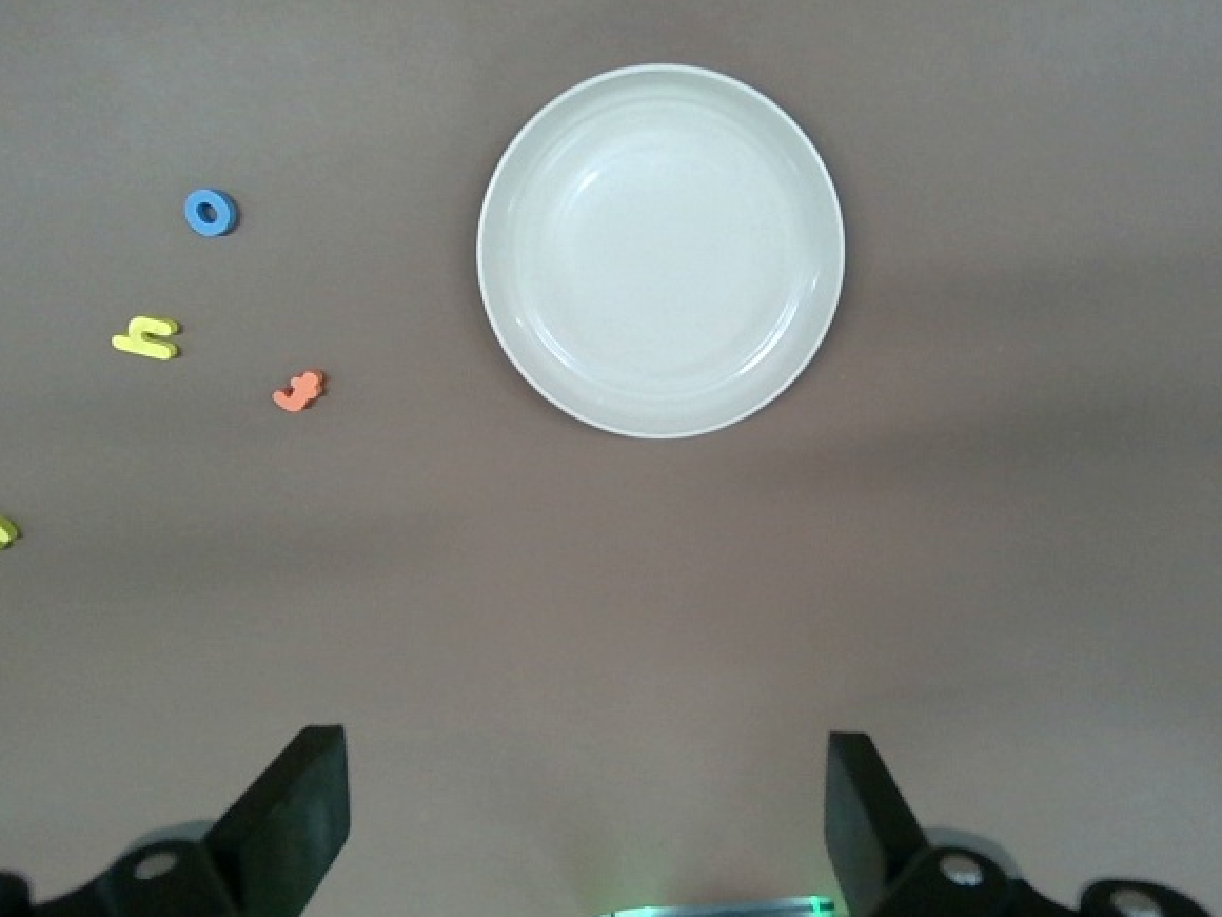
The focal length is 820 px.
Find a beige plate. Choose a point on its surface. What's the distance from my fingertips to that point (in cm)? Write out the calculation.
Where the fingertips would meet: at (594, 749), depth: about 16.4 cm
Beige plate: at (658, 251), depth: about 45.6 cm
Forward = object depth - fingertip depth = 45.6 - 16.4 = 29.2 cm
Right of the fingertips: about 1.7 cm
Down from the fingertips: about -17.2 cm
Total distance = sqrt(forward^2 + right^2 + down^2) = sqrt(29.2^2 + 1.7^2 + (-17.2)^2) = 33.9 cm
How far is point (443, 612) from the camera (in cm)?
54.4
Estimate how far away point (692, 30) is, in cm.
42.0
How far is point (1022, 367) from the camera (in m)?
0.481
